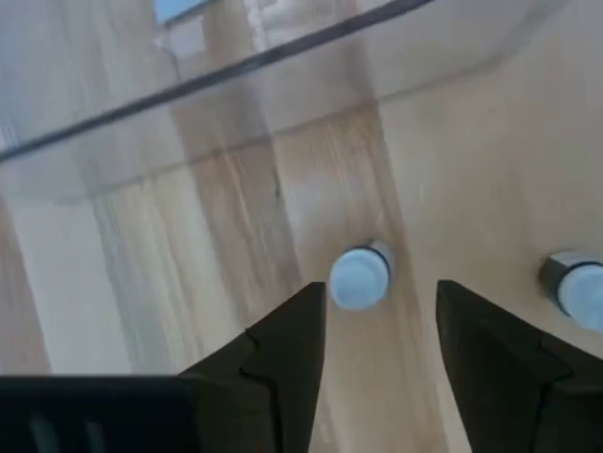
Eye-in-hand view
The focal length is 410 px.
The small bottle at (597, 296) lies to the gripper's right.
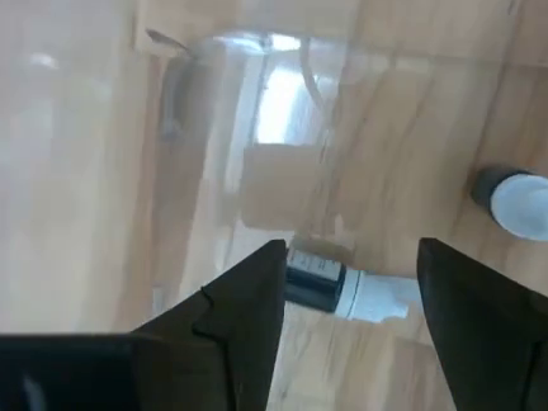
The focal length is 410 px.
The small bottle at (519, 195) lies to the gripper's right.
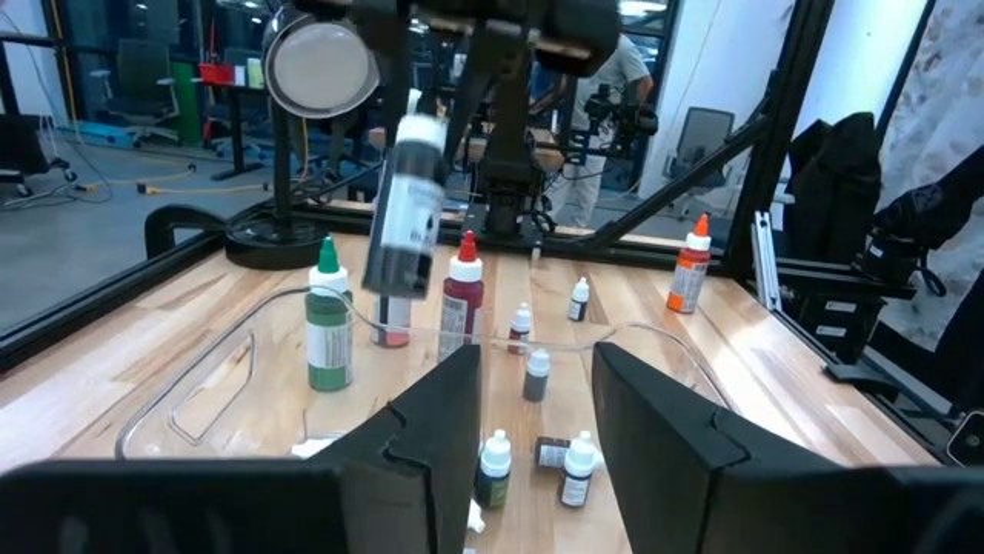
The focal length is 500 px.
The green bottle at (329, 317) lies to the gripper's left.
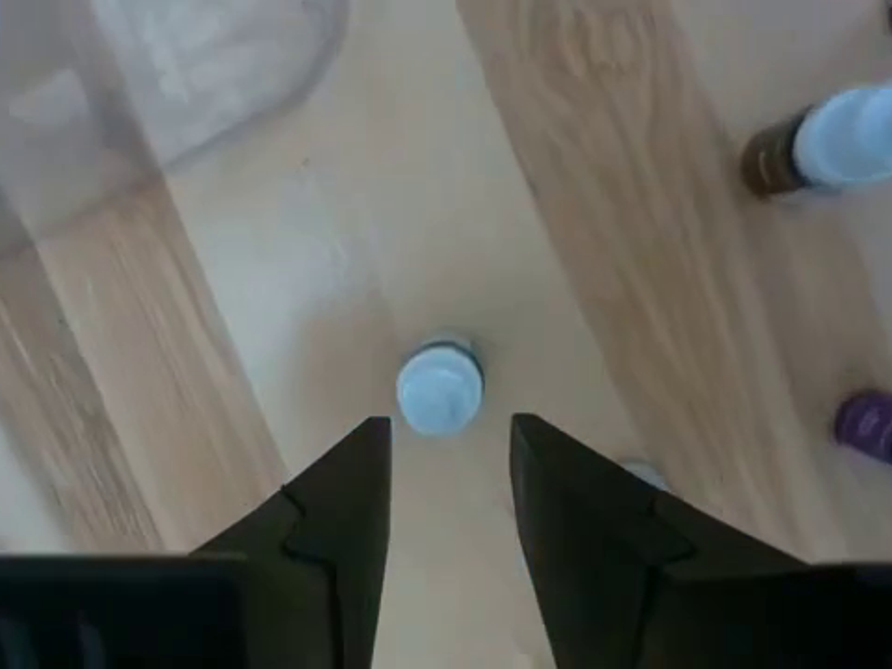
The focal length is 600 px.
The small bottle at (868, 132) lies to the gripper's right.
